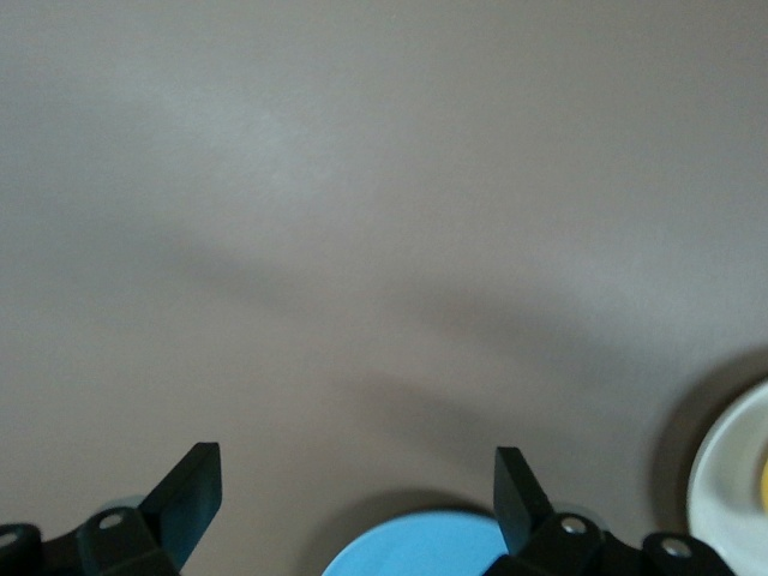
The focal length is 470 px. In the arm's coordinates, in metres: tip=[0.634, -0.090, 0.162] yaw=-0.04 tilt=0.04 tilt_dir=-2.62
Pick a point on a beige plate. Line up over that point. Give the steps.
Beige plate: at (727, 480)
Spot straight below the gripper: (380, 355)
Gap right in the picture ≈ 0.243 m
Gap up in the picture ≈ -0.090 m
Picture right, in the arm's axes = (cos(yaw), sin(yaw)) = (cos(-0.04), sin(-0.04)) = (0.999, -0.040)
Picture up, in the arm's axes = (-sin(yaw), cos(yaw)) = (0.040, 0.999)
Move = gap right × picture right + gap up × picture up = 0.243 × (0.999, -0.040) + (-0.090) × (0.040, 0.999) = (0.239, -0.100) m
Target = tip + move = (0.634, -0.090) + (0.239, -0.100) = (0.873, -0.190) m
Distance to move = √(0.239² + (-0.100)²) = 0.259 m
Already lined up (within 0.02 m)? 0.259 ≥ 0.02, so no
